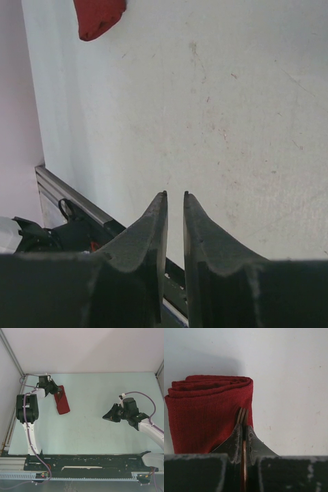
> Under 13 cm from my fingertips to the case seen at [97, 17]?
no
